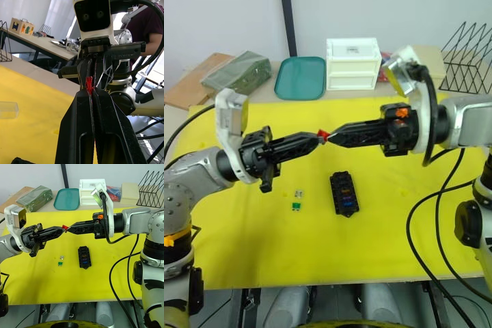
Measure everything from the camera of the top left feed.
Along the camera's viewing axis, pixel (115, 63) is 7.1 inches out.
Pixel (84, 87) appears at a camera distance of 4.6 inches.
The distance between the camera and pixel (34, 131) comes out to 11.9 inches.
The z-distance from the camera to pixel (13, 81) is 18.0 inches.
Of pixel (88, 69) and pixel (88, 79), the camera is farther from pixel (88, 69).
The photo places pixel (28, 63) at a depth of 28.1 inches.
